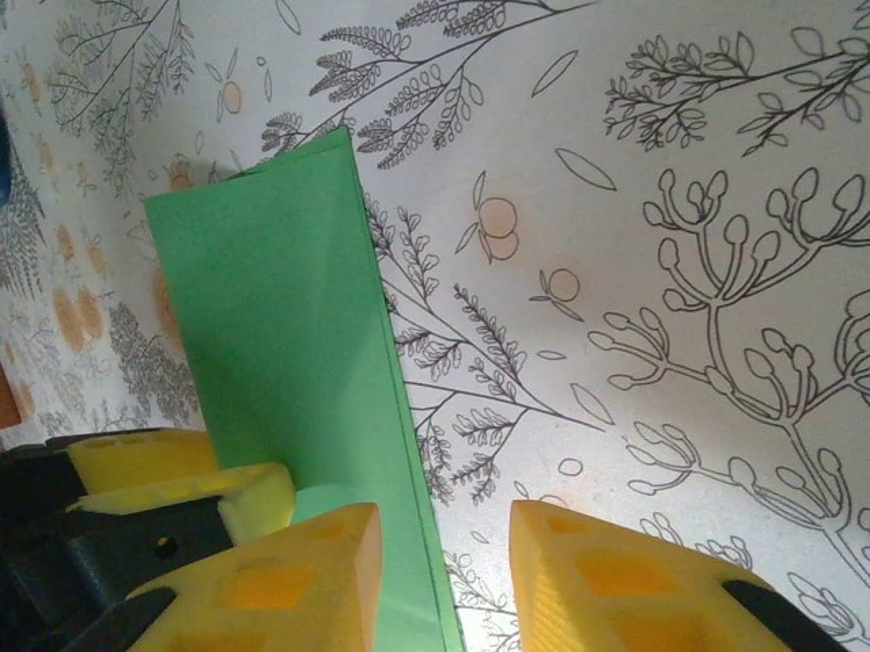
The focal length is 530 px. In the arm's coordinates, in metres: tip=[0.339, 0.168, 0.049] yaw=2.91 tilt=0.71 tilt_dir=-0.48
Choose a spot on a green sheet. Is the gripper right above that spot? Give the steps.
Green sheet: pixel (267, 254)
Going straight down, the gripper lands at: (548, 444)
Offset right in the picture ≈ -0.096 m
Offset up in the picture ≈ 0.036 m
Picture right, in the arm's axes = (cos(yaw), sin(yaw)) = (cos(2.91), sin(2.91)) = (-0.973, 0.230)
Picture up, in the arm's axes = (-sin(yaw), cos(yaw)) = (-0.230, -0.973)
Move = offset right × picture right + offset up × picture up = -0.096 × (-0.973, 0.230) + 0.036 × (-0.230, -0.973) = (0.085, -0.057) m
Goal = tip + move = (0.339, 0.168) + (0.085, -0.057) = (0.424, 0.111) m
Distance to move = √(0.085² + (-0.057)²) = 0.102 m
Lined up (within 0.02 m)? 0.102 ≥ 0.02, so no
